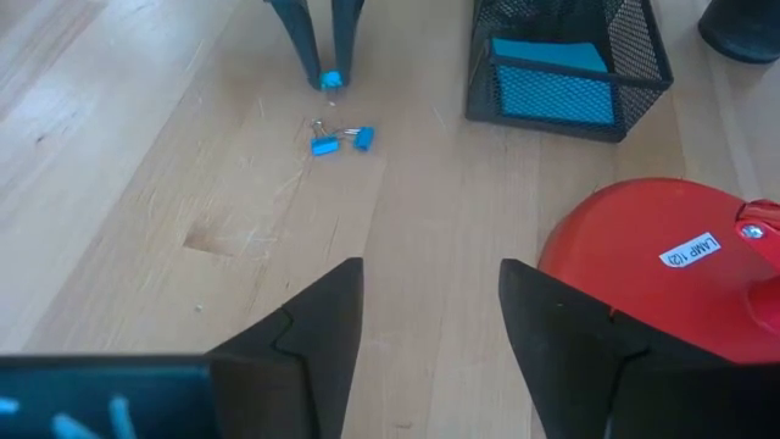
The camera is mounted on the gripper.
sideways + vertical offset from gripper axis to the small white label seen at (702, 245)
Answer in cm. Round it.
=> Right 15cm, down 3cm.
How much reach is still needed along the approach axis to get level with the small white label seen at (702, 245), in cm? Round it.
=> Around 9cm.
